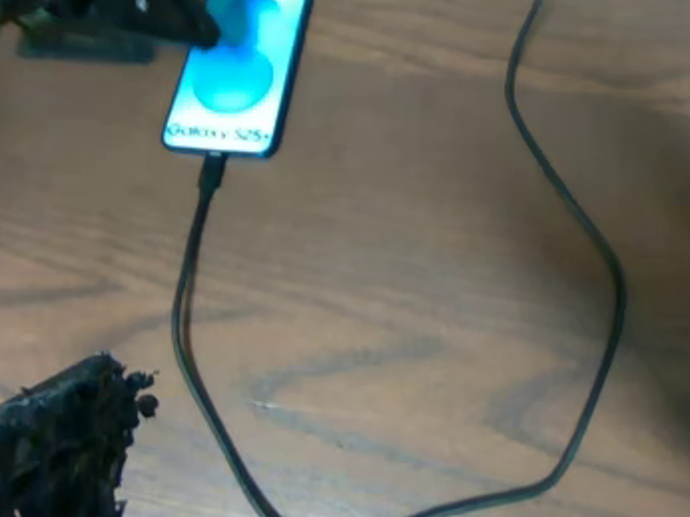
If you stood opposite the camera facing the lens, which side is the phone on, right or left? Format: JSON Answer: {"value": "right"}
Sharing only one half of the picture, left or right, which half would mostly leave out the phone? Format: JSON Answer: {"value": "right"}
